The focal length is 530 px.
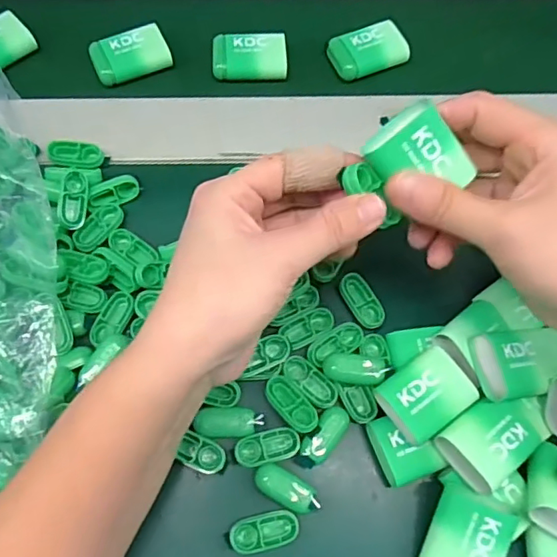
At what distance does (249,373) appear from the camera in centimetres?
28.4

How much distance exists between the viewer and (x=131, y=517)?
8.50 inches

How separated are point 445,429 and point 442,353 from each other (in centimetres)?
3.8

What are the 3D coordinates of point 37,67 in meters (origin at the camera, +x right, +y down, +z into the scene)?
(-0.166, -0.145, 0.357)

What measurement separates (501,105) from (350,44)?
0.576 ft

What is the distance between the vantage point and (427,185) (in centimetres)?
22.7

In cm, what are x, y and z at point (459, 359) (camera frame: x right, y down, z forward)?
(9.3, 4.2, 28.1)

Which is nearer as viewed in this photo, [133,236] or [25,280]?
[25,280]

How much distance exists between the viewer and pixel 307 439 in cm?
28.0

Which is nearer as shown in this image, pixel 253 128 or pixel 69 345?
pixel 69 345

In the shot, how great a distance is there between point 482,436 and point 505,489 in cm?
3.3

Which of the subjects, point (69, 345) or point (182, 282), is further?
point (69, 345)

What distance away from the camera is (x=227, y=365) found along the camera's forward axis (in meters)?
0.23

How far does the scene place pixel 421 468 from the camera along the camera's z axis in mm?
274

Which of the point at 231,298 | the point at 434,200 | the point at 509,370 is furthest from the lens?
the point at 509,370

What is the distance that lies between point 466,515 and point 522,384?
6.9 centimetres

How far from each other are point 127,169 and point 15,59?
11.7 cm

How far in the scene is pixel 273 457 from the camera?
275 millimetres

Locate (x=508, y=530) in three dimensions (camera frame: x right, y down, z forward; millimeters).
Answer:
(107, 117, 253)

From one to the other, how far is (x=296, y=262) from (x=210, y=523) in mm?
165

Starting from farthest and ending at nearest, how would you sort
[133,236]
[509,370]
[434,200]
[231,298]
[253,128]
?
1. [253,128]
2. [133,236]
3. [509,370]
4. [434,200]
5. [231,298]

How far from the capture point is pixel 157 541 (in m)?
0.28

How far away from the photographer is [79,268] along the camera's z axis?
0.29m
